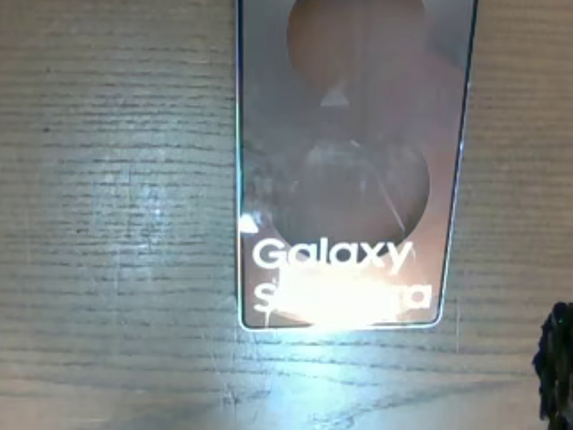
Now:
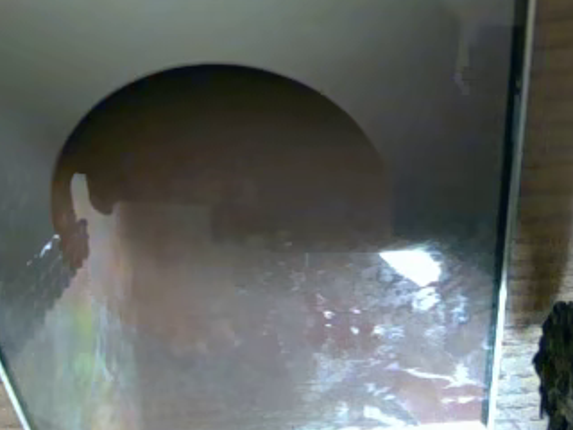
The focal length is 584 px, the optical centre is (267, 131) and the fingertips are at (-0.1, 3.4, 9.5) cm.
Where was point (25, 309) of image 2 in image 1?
[259, 66]
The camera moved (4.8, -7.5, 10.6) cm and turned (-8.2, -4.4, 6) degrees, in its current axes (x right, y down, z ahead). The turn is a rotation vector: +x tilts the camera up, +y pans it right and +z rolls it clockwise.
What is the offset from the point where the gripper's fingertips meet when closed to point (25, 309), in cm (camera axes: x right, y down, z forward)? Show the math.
Same point in image 1: (259, 66)
Lens distortion: small
Without the rotation = (259, 66) rotated by (8.2, 4.4, -6) degrees = (293, -22)
Shift in y = -22 - 309 = -331 px
Pixels from centre = -22 - 131 = -153 px
Depth = (focal length * move down - pixels from centre * move ahead) / shift = (584 * (-7.5) - (-153) * 10.6) / (-331) = (-4380 - (-1621.8)) / (-331) = -2758.2 / (-331) = 8.3 cm
Right of the camera = (x - centre x) * depth / focal length = (25 - 267) * 8.3 / 584 = -3.4 cm
Down from the camera = (y - centre y) * depth / focal length = (309 - 131) * 8.3 / 584 = 2.5 cm
Offset = (right, down, depth) - fingertips = (-3.4, 2.5, 8.3) - (-0.1, 3.4, 9.5) = (-3.3, -0.9, -1.2) cm
Between the fingers? maybe
